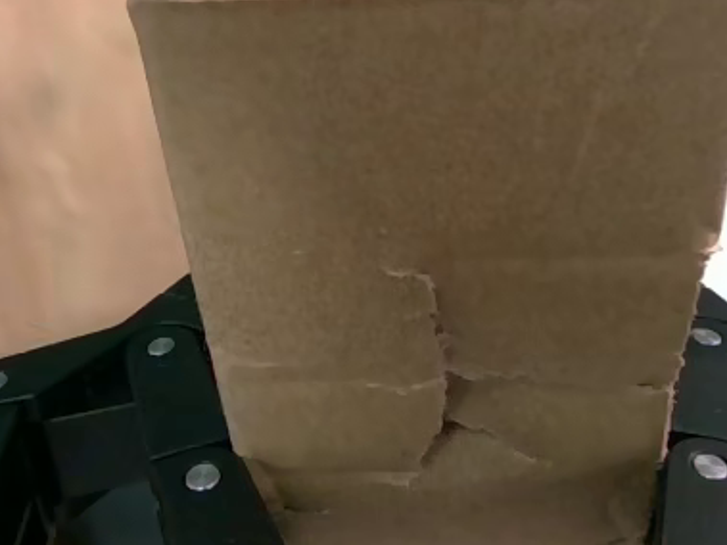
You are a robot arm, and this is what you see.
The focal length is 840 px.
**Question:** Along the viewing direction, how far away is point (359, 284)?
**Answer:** 8.4 cm

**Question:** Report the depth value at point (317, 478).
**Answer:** 10.2 cm

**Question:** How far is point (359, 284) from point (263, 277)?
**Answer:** 1.0 cm

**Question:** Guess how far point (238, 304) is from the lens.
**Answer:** 8.6 cm

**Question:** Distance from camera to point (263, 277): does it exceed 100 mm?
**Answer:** no

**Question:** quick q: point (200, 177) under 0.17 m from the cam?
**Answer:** yes

